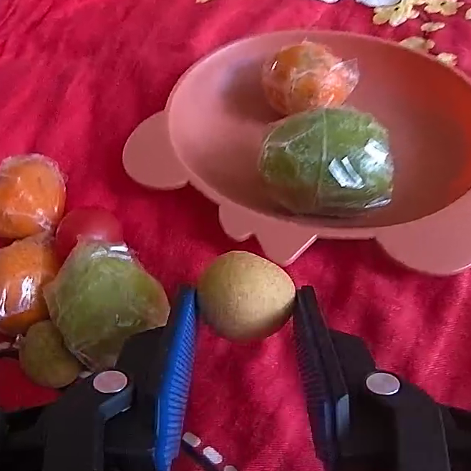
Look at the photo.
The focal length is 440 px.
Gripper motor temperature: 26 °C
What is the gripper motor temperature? The gripper motor temperature is 26 °C.
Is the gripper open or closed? Partly open, around a round brownish fruit.
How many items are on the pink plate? There are two items on the plate.
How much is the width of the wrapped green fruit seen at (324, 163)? 4.9 cm
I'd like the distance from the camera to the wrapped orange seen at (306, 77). 20.4 cm
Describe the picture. A gripper is at a round brownish fruit over a red cloth, with wrapped orange and green fruits on a pink plate and more fruits to the left.
